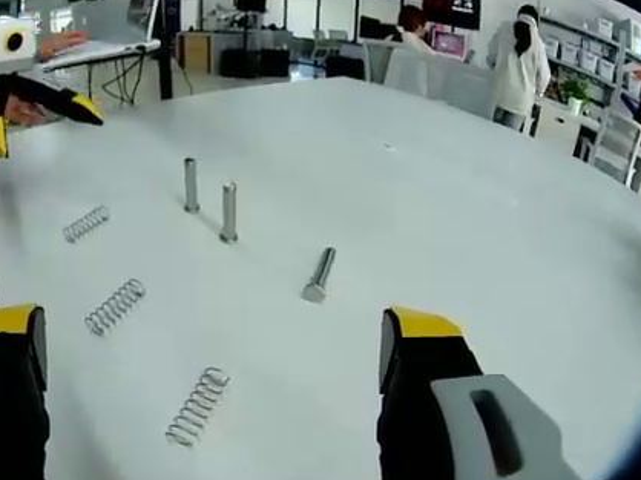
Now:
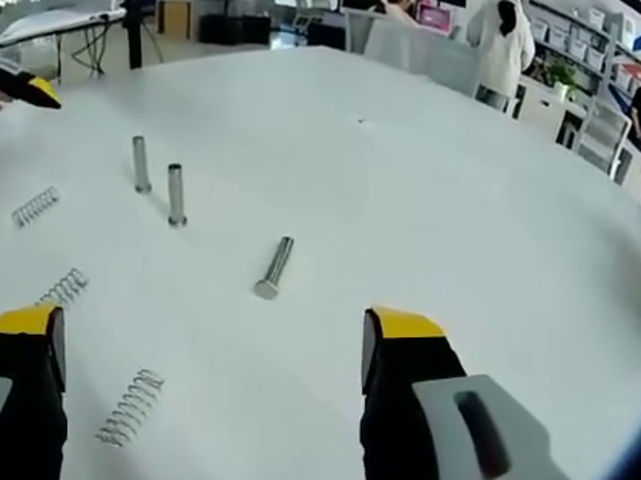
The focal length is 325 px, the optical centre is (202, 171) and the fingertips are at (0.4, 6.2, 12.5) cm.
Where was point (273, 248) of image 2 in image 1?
[317, 258]
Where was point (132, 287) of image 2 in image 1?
[190, 296]
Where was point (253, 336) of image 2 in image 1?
[306, 335]
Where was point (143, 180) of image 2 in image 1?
[192, 200]
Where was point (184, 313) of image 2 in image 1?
[242, 318]
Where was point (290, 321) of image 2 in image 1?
[338, 321]
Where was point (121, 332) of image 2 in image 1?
[183, 336]
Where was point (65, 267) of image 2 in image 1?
[122, 279]
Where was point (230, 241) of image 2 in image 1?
[278, 254]
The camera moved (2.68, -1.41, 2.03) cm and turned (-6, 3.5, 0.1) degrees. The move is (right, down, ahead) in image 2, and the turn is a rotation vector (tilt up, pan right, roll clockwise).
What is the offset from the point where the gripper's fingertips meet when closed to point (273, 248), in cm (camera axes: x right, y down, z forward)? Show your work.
In image 1: (317, 258)
Lens distortion: too large to triangulate
Depth by eye ≈ 25.2 cm
Right of the camera ≈ 5.7 cm
Down from the camera ≈ 6.2 cm
Offset = (right, down, depth) − fingertips = (5.7, 6.2, 25.2) − (0.4, 6.2, 12.5) = (5.3, 0.0, 12.7) cm
Is that point where the fingertips would close? no
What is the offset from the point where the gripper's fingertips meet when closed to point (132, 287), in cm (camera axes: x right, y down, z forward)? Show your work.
In image 1: (190, 296)
Lens distortion: too large to triangulate
Depth by eye ≈ 21.7 cm
Right of the camera ≈ -5.0 cm
Down from the camera ≈ 8.2 cm
Offset = (right, down, depth) − fingertips = (-5.0, 8.2, 21.7) − (0.4, 6.2, 12.5) = (-5.4, 2.0, 9.2) cm
Is that point where the fingertips would close? no
